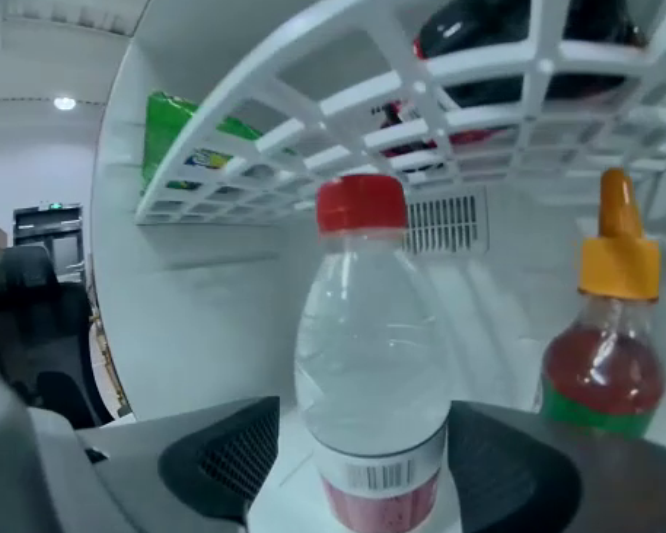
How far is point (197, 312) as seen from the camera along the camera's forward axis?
20.6 cm

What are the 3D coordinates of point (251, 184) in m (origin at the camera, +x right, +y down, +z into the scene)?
(-0.055, -0.055, 0.143)

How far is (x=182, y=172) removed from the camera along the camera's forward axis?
0.356 feet

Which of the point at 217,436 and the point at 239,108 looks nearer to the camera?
the point at 217,436

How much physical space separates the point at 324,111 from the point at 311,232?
0.584 feet

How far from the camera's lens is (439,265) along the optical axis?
0.547ft

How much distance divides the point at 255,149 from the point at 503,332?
0.667ft

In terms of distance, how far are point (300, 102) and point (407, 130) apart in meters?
0.052

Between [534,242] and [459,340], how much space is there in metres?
0.096

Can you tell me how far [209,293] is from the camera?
217mm

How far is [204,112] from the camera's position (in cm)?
7.6

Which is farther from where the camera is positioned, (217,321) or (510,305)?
(217,321)

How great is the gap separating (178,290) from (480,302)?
0.270 m

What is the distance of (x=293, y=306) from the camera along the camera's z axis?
0.273m

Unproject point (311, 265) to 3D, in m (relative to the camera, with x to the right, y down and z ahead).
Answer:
(-0.026, -0.001, 0.257)

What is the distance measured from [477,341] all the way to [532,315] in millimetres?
48

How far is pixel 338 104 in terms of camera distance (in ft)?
0.253

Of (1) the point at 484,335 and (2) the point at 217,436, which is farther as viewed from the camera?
(1) the point at 484,335

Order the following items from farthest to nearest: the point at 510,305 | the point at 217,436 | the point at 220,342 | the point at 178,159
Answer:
1. the point at 220,342
2. the point at 510,305
3. the point at 178,159
4. the point at 217,436

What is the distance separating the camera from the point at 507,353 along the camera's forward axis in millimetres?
127

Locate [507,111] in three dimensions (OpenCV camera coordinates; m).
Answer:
(0.069, -0.067, 0.064)

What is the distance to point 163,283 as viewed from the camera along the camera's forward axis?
0.185 meters

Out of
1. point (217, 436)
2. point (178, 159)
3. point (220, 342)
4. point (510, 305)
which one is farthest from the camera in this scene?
point (220, 342)
